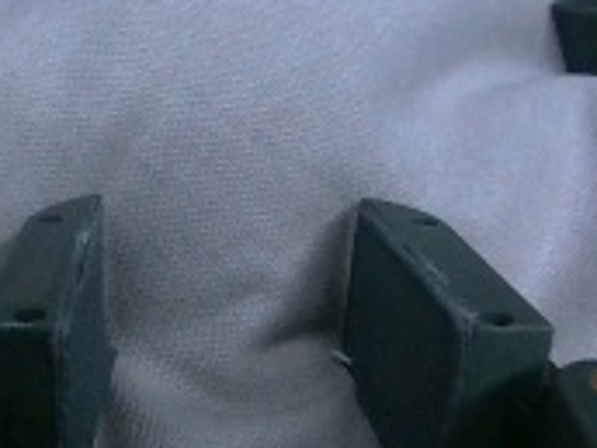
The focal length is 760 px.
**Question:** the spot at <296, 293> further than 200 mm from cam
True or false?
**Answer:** false

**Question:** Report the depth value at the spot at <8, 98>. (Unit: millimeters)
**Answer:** Around 92 mm.

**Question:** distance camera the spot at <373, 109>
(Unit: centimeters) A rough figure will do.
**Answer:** I'd estimate 11 cm.

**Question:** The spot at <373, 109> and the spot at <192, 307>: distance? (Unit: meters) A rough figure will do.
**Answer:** The distance is about 0.04 m.

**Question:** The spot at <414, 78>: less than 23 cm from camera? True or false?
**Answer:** true

